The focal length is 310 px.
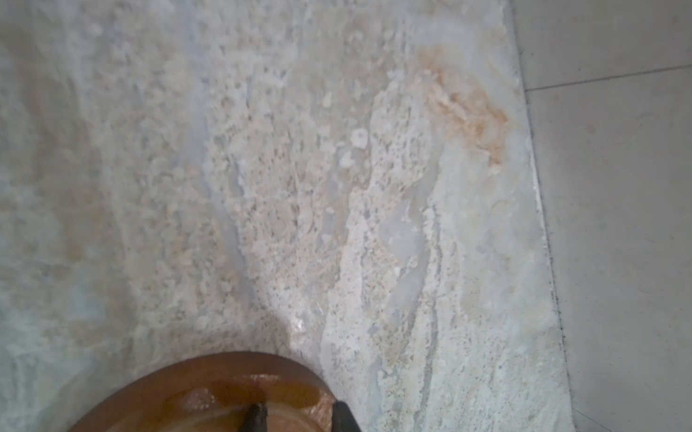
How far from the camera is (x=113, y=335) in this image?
7.0cm

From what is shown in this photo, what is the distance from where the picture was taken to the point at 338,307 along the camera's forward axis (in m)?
0.109

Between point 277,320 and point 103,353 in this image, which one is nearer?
point 103,353

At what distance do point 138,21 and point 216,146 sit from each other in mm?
29

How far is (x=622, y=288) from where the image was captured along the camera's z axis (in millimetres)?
242

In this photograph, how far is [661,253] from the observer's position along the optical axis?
0.210 m

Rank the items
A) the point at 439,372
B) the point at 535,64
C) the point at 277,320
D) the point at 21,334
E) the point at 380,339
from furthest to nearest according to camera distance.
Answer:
the point at 535,64
the point at 439,372
the point at 380,339
the point at 277,320
the point at 21,334

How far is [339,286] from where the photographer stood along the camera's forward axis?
0.353 ft

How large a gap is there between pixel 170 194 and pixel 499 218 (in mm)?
132

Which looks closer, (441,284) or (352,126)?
(352,126)

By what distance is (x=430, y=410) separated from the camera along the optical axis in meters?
0.152

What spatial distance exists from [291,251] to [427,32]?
0.252 feet

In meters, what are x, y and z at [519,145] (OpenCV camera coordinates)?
(0.069, -0.026, 0.144)

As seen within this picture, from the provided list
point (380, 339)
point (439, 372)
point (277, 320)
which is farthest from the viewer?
point (439, 372)

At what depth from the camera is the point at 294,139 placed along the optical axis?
0.089 meters

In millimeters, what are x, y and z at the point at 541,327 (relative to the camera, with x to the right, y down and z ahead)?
(105, 58, 191)

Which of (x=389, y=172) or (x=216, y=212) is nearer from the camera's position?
(x=216, y=212)

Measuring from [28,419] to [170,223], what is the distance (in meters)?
0.056

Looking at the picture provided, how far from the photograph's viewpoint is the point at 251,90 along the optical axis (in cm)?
8.0

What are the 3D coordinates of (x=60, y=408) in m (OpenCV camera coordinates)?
(-0.071, 0.045, 0.066)

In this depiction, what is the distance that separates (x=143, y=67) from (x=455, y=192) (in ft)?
0.358

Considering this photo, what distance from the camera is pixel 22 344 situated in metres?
0.060

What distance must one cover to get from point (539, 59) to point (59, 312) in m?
0.234
